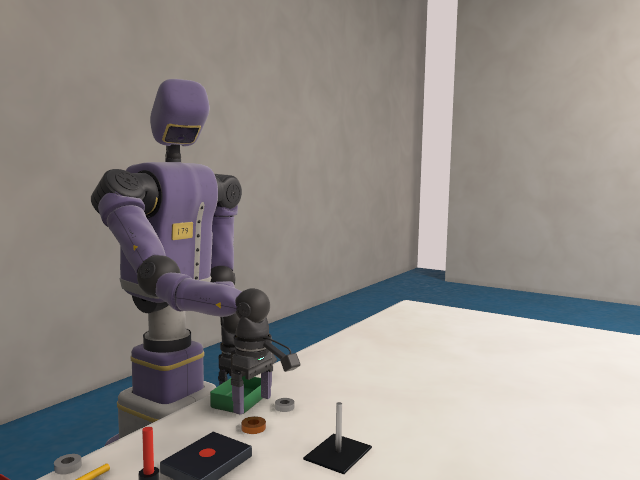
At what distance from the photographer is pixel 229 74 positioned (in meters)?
3.609

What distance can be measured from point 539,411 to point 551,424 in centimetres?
5.5

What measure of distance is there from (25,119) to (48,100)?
15.6cm

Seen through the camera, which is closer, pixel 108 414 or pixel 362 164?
pixel 108 414

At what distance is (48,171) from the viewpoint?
101.89 inches

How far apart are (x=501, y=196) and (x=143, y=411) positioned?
16.329 ft

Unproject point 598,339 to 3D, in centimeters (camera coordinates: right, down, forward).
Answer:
(82.2, 29.4, 154.0)

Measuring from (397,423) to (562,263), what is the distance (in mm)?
4892

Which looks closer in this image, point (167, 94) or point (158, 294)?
point (158, 294)

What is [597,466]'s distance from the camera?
86.5cm

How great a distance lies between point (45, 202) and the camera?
258.8 cm

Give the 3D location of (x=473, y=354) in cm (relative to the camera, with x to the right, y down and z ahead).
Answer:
(41.1, 30.6, 139.6)

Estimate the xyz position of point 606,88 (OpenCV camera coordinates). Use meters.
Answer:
(2.719, -1.438, 4.948)

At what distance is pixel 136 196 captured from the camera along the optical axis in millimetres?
1125

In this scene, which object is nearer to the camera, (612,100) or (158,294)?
(158,294)

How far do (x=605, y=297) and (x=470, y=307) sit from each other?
1449mm

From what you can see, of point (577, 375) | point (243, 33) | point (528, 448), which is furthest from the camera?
point (243, 33)

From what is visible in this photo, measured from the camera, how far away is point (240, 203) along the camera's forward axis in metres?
3.814

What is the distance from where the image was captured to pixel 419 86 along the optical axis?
6.436 m

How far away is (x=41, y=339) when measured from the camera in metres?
2.627

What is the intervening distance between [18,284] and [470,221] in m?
4.532

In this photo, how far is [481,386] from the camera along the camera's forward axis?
1185 mm

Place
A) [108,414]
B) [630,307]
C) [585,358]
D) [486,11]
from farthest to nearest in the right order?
1. [486,11]
2. [630,307]
3. [108,414]
4. [585,358]
